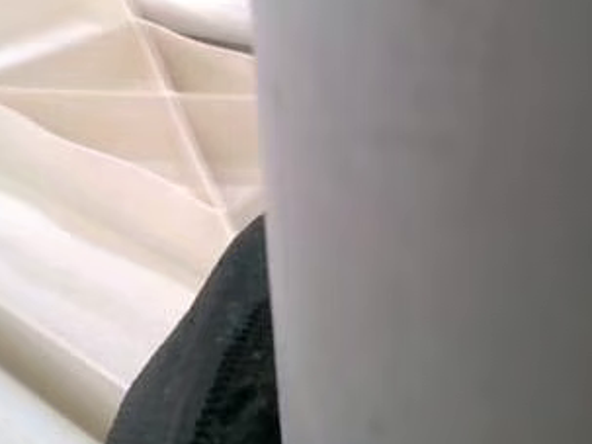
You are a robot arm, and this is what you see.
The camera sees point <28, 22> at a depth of 14.0 inches.
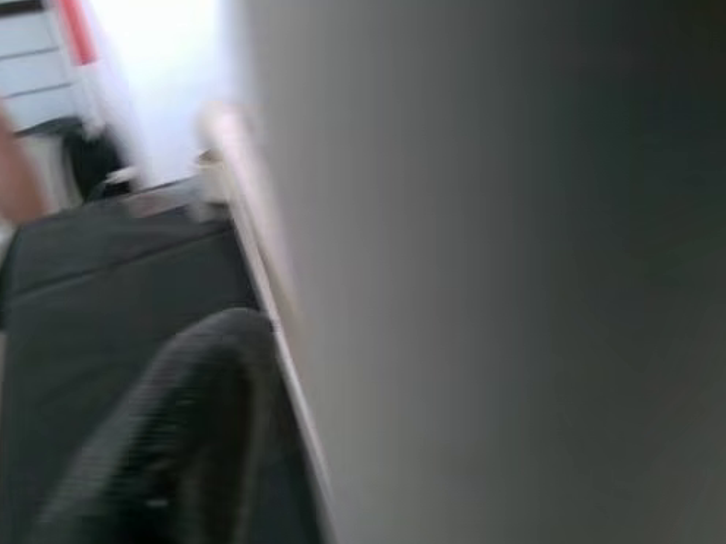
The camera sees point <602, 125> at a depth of 3.4 inches.
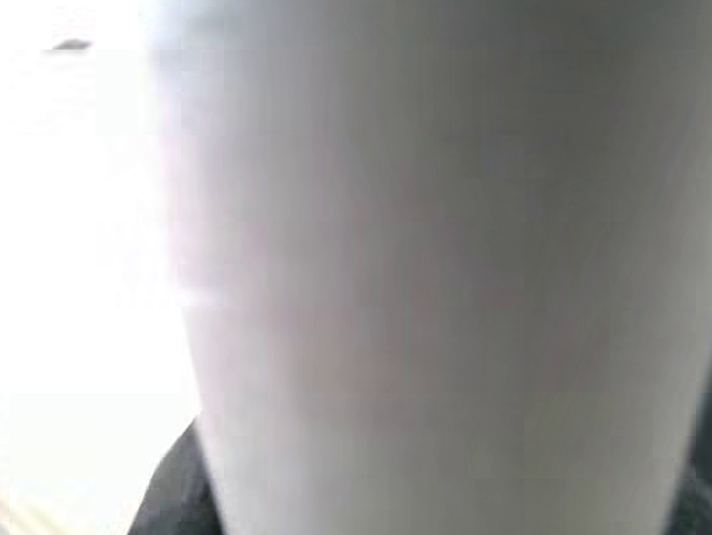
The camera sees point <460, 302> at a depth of 1.8 inches.
